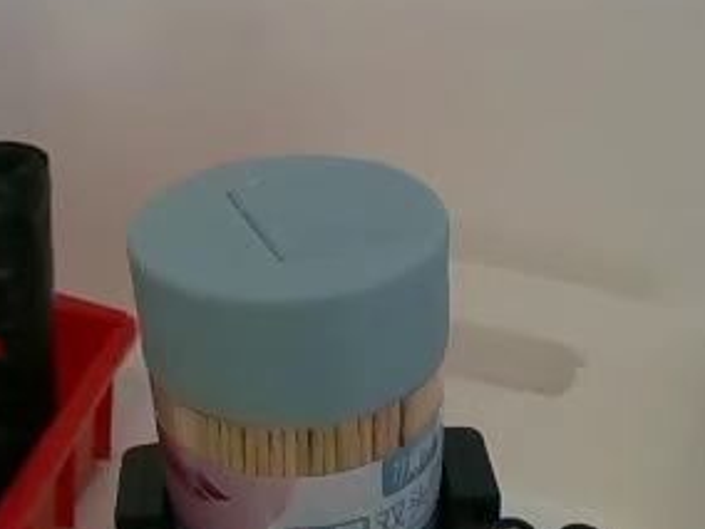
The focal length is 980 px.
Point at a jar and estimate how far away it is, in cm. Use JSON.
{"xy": [289, 274], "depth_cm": 12.0}
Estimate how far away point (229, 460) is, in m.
0.127
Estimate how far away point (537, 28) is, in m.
0.451
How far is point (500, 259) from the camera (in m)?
0.503
